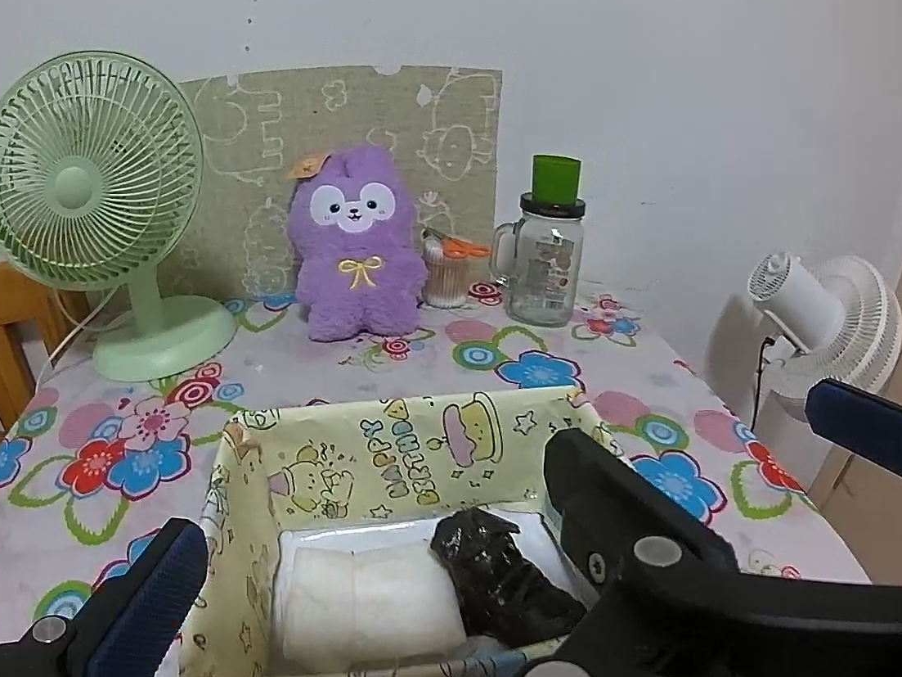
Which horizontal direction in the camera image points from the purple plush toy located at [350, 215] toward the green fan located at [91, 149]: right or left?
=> left
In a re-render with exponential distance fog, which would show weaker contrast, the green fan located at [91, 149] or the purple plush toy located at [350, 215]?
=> the purple plush toy
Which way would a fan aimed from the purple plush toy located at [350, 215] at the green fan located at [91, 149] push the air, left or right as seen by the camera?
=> left
